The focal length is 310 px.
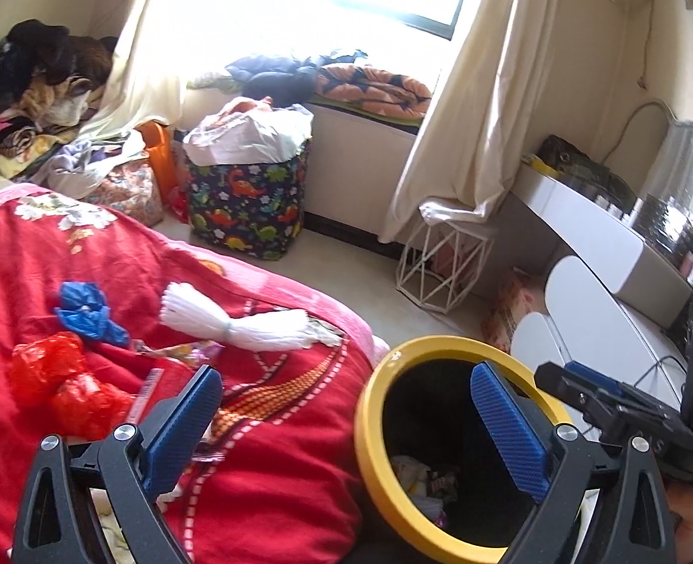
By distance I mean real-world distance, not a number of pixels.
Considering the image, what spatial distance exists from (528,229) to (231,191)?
4.364 feet

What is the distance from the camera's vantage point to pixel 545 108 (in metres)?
1.025

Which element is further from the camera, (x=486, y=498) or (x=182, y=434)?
(x=486, y=498)

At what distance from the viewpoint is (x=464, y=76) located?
0.951 meters

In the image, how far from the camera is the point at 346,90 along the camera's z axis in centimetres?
120.8

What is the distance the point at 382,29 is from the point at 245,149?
1.450 meters

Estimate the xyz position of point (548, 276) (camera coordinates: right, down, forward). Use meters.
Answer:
(0.957, -0.028, 1.231)

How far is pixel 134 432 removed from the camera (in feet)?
0.205

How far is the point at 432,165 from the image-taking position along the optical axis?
3.864 ft

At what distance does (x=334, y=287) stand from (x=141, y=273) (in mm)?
1015

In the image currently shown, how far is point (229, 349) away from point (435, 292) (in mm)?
1255

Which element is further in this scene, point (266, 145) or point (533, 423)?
point (266, 145)

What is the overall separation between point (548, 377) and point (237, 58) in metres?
1.895

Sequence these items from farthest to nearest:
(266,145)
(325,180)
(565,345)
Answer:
1. (325,180)
2. (266,145)
3. (565,345)

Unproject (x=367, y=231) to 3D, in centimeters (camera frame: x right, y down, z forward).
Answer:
(11.0, -26.1, 156.2)

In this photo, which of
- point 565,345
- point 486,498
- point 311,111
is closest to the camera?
point 486,498

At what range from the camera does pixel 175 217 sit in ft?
4.446

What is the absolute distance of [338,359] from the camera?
31.0 centimetres

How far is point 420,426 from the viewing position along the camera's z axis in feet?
1.306

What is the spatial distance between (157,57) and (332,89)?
967 millimetres

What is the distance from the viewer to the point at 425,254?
1.260 metres

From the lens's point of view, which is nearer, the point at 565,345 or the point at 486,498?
the point at 486,498

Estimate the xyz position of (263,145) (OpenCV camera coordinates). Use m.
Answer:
(-0.286, -0.476, 0.969)
